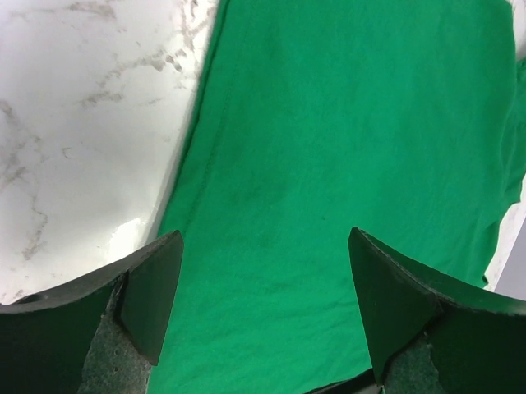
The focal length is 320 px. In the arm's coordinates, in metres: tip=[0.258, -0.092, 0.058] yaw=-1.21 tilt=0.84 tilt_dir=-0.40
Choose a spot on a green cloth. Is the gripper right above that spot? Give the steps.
Green cloth: pixel (370, 115)
Going straight down, the gripper lands at: (212, 209)
Offset right in the picture ≈ 0.140 m
Offset up in the picture ≈ 0.048 m
Picture right, in the arm's axes = (cos(yaw), sin(yaw)) = (cos(-1.21), sin(-1.21)) = (0.353, -0.936)
Picture up, in the arm's axes = (-sin(yaw), cos(yaw)) = (0.936, 0.353)
Move = offset right × picture right + offset up × picture up = 0.140 × (0.353, -0.936) + 0.048 × (0.936, 0.353) = (0.094, -0.114) m
New position = tip + move = (0.258, -0.092) + (0.094, -0.114) = (0.352, -0.206) m
Distance to move = √(0.094² + (-0.114)²) = 0.148 m
Lined up (within 0.02 m)? 0.148 ≥ 0.02, so no
